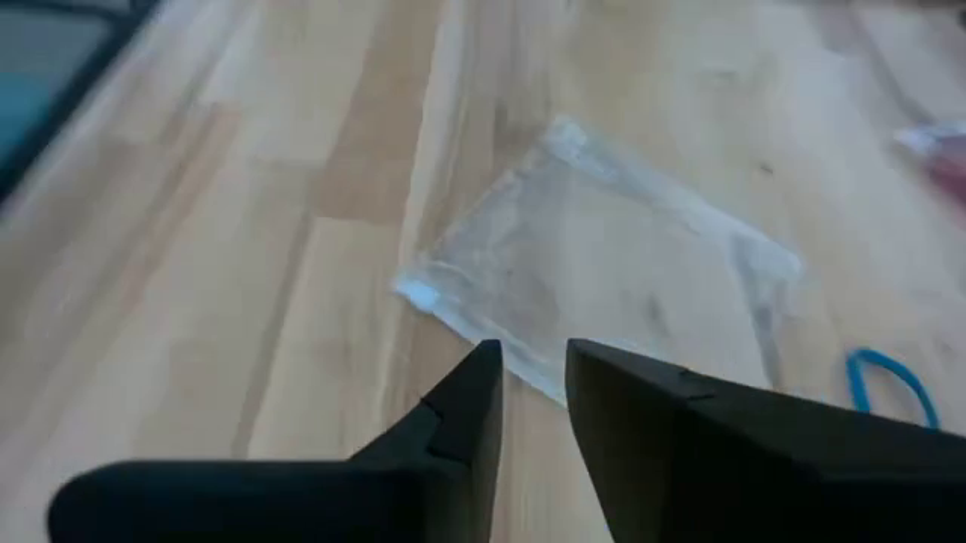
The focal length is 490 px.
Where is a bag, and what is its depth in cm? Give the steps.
Position in the image: (606, 279)
Edge pixels: (474, 208), (771, 384)
Apparent size = √((771 - 474)² + (384 - 208)²) = 345 px
Real size ≈ 16.7 cm
Depth = focal length × real size / apparent size = 490 × 16.7 / 345 = 23.7 cm
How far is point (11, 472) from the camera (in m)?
0.169
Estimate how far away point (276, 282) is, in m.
0.224
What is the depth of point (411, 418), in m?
0.068
